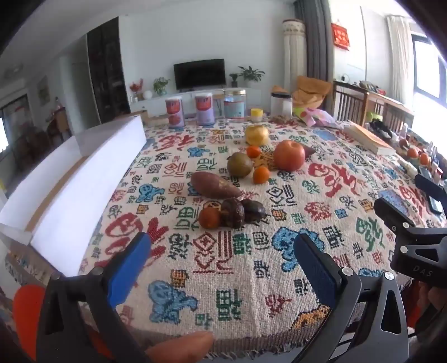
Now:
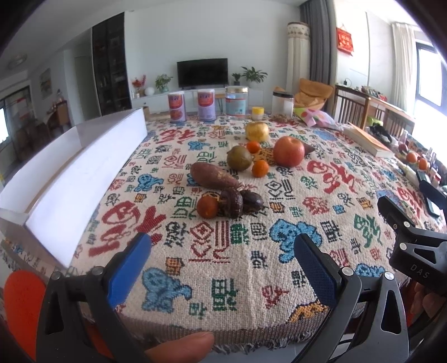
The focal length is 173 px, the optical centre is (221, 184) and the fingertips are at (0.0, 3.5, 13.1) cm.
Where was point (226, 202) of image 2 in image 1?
[228, 213]
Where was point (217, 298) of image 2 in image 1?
[221, 309]
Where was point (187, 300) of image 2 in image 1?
[192, 311]
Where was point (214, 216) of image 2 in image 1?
[216, 227]
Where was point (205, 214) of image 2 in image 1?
[208, 225]
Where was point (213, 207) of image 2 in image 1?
[215, 217]
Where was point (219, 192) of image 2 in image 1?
[220, 201]
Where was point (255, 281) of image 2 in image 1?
[259, 291]
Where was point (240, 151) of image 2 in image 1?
[240, 158]
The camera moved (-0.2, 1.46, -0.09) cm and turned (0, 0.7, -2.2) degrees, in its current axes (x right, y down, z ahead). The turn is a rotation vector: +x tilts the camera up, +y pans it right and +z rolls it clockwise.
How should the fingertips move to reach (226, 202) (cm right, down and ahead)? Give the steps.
Match in image 1: (228, 213)
Lens distortion: small
Corrected for the turn = (228, 213) rotated by (0, -0.7, 2.2) degrees = (225, 213)
Disparity in y = 213 - 202 = 11 px
Pixels from centre = 213 - 184 = 29 px
Depth = (focal length * move down - pixels from centre * move ahead) / disparity = (173 * 1.46 - 29 * (-0.09)) / 11 = (252.58 - (-2.61)) / 11 = 255.19 / 11 = 23.2 cm
Right of the camera = (x - centre x) * depth / focal length = (226 - 221) * 23.2 / 173 = 0.7 cm
Down from the camera = (y - centre y) * depth / focal length = (202 - 184) * 23.2 / 173 = 2.4 cm
From the fingertips = (right, down, depth) - fingertips = (0.7, 2.4, 23.2) - (0.0, 3.5, 13.1) = (0.7, -1.1, 10.1) cm
Between the fingers? no
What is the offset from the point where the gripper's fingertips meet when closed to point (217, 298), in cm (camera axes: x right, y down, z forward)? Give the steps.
Match in image 1: (221, 309)
Lens distortion: too large to triangulate
Depth by eye: about 15.0 cm
Right of the camera: about -0.4 cm
Down from the camera: about 11.8 cm
From the fingertips = (right, down, depth) - fingertips = (-0.4, 11.8, 15.0) - (0.0, 3.5, 13.1) = (-0.4, 8.3, 1.9) cm
Between the fingers? no
